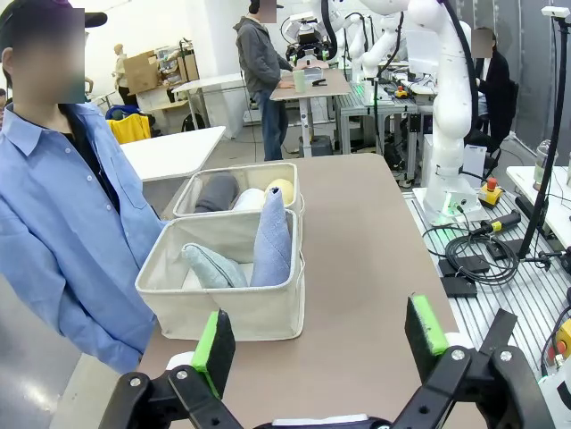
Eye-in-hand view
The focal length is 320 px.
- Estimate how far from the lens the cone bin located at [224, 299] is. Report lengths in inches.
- 19.6 in
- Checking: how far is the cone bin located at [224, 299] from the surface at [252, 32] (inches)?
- 89.7 in
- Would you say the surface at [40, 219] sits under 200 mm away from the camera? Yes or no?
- No
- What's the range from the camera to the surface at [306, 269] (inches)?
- 27.6 in
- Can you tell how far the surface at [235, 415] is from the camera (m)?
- 0.444 m
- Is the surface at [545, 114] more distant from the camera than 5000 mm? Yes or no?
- No
